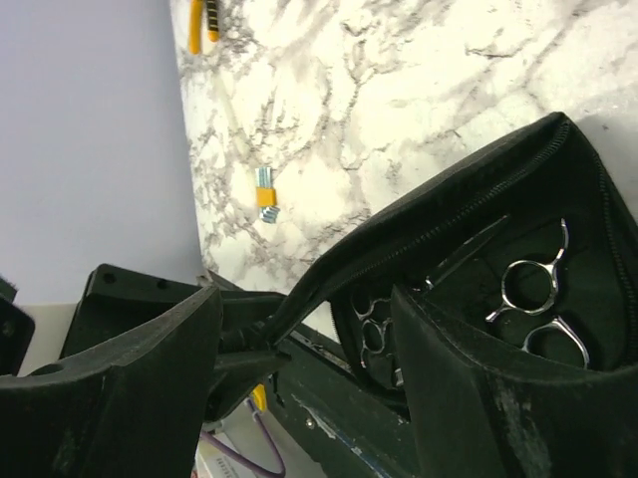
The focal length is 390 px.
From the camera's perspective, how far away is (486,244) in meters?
0.18

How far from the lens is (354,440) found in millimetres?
338

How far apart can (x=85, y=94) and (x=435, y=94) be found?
2.261ft

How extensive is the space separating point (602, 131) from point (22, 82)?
0.80m

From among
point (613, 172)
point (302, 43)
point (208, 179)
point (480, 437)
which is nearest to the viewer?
point (480, 437)

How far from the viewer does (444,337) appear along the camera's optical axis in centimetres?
9.0

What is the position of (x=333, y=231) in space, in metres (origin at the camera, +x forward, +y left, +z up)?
(0.318, -0.010, 0.008)

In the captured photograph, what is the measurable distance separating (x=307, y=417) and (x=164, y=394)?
1.168ft

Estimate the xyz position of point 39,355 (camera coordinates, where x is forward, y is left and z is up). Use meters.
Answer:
(0.223, 0.163, -0.066)

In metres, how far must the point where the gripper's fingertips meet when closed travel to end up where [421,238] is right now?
0.05

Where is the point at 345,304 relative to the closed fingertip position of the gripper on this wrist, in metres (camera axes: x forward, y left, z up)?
(0.147, -0.024, -0.028)

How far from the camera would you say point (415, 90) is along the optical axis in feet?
0.72

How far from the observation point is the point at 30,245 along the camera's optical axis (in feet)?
2.15

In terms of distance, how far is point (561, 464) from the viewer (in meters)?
0.05

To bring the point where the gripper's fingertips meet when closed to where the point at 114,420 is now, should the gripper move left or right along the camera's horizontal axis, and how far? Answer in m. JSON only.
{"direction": "left", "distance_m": 0.031}

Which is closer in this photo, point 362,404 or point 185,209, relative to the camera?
point 362,404

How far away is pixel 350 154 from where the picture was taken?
0.28 meters

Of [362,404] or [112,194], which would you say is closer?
[362,404]

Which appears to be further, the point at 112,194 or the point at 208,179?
the point at 112,194

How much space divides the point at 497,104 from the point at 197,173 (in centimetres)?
58.2

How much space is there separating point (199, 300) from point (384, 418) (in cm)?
22.6

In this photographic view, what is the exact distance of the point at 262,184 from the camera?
0.42 meters

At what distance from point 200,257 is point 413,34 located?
0.67m

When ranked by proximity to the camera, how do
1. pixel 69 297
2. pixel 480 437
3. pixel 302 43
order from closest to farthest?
pixel 480 437 → pixel 302 43 → pixel 69 297

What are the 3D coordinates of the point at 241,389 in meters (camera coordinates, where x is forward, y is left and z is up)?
(0.241, 0.049, -0.092)

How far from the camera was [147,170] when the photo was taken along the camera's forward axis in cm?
73.3

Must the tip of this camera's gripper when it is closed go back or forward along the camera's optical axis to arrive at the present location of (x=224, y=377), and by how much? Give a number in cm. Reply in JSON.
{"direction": "forward", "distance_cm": 7.9}
